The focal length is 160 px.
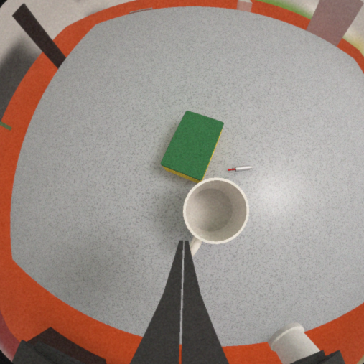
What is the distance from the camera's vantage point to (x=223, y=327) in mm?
215

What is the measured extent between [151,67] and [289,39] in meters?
0.551

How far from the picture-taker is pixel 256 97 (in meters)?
0.286

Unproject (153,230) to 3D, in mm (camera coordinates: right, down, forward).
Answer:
(-49, 85, 263)

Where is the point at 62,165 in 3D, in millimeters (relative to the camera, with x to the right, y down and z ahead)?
(-293, -37, 308)

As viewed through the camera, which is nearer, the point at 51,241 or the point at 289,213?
the point at 289,213

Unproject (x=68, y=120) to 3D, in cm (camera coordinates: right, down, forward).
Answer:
(-31.1, -16.5, 33.1)

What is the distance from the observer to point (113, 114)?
31.3 cm

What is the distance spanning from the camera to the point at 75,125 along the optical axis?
0.323m

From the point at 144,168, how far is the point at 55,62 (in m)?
2.505

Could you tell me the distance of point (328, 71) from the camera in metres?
0.284

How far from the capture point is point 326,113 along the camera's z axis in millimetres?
263

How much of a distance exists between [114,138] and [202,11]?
0.681 meters

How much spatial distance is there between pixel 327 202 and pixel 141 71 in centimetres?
54.0

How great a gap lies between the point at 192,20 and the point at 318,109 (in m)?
0.528

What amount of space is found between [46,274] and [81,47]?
86.5 cm

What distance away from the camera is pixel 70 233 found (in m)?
0.278

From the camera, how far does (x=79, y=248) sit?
271mm

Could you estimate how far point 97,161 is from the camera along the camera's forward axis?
0.297 m

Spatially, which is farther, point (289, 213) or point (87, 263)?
point (87, 263)
